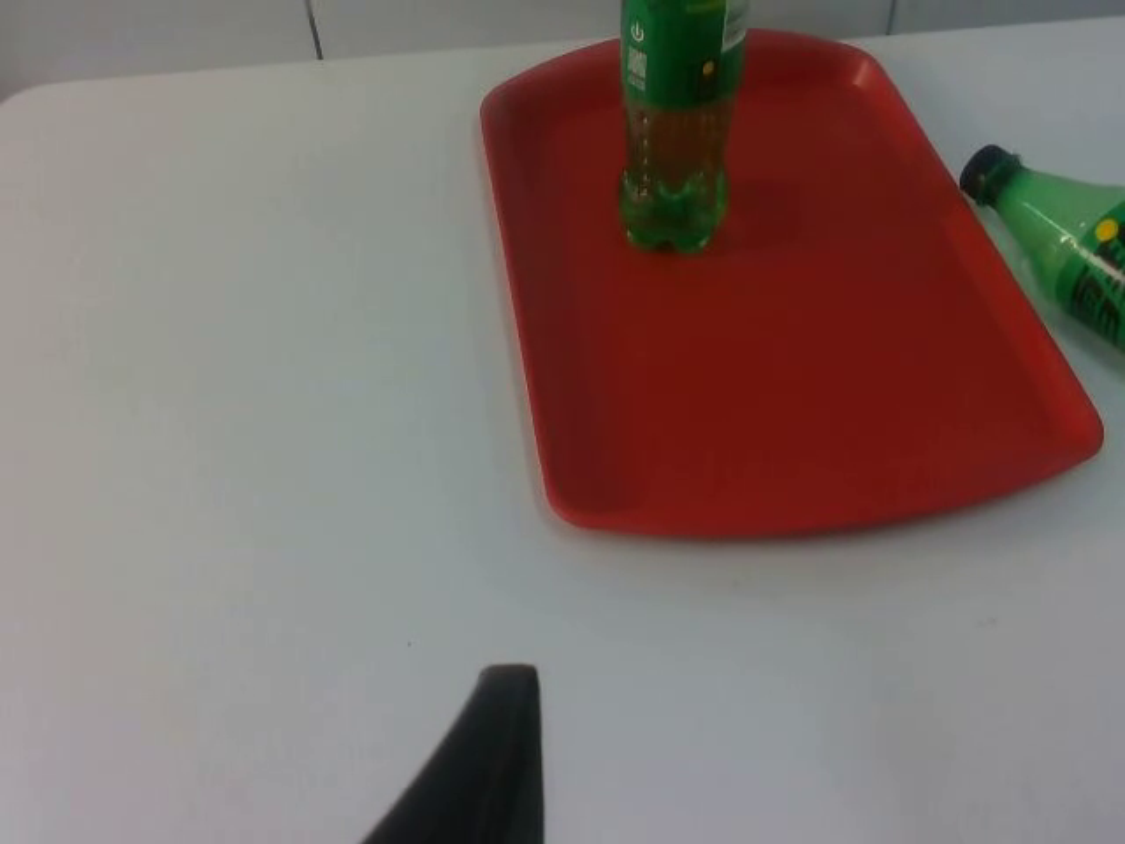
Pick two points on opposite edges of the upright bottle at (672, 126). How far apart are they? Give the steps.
True size ≈ 5.0 cm
Edges: (626, 126), (728, 126)
Apparent size = 728 - 626 = 102 px
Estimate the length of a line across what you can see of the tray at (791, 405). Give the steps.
True size ≈ 25.8 cm
Edges: (516, 327), (988, 236)
Apparent size = √((988 - 516)² + (327 - 236)²) = 481 px
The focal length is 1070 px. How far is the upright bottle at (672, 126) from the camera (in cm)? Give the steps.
Distance from the camera = focal length · true size / apparent size = 1070 · 5.0 / 102 = 52.5 cm
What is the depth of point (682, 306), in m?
0.563
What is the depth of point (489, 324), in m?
0.561
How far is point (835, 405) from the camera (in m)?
0.518
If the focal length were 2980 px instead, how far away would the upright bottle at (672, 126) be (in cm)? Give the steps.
Distance from the camera = focal length · true size / apparent size = 2980 · 5.0 / 102 = 146.1 cm
